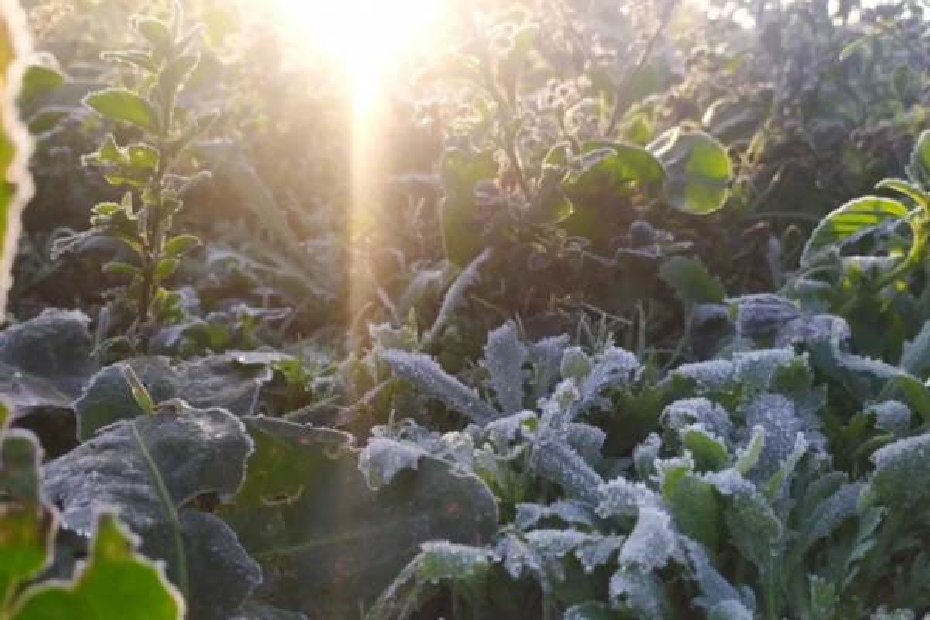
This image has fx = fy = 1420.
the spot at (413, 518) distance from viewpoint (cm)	43.2
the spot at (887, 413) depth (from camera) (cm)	47.0
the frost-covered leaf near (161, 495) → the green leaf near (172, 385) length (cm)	7.5
